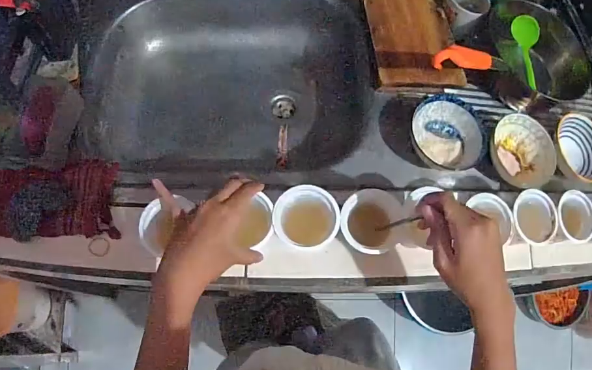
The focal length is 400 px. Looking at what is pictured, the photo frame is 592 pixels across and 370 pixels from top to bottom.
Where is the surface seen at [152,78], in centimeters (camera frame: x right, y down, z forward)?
(-27.1, -20.5, 71.5)

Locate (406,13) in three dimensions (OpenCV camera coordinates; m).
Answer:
(0.177, -0.270, 0.578)

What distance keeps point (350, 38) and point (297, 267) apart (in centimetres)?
39.2

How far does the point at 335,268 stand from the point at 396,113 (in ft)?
0.813

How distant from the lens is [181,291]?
33.3 centimetres

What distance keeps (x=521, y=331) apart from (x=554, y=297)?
18.6 centimetres

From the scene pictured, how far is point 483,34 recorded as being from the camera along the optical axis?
1.872 feet

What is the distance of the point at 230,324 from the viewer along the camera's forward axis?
1.309m

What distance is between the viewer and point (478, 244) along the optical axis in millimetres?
310

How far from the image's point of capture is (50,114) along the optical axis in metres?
0.538

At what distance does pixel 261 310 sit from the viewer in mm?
1335

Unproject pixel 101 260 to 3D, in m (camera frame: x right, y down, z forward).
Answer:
(-0.264, 0.102, 0.494)

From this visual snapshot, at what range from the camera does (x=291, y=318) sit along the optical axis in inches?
51.93

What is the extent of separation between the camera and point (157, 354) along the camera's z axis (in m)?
0.330

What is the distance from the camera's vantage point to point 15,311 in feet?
3.200
